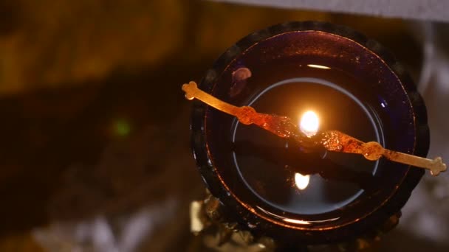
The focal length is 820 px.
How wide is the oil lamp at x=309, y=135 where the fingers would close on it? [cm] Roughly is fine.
roughly 8 centimetres

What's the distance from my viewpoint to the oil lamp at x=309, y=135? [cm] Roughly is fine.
roughly 25 centimetres

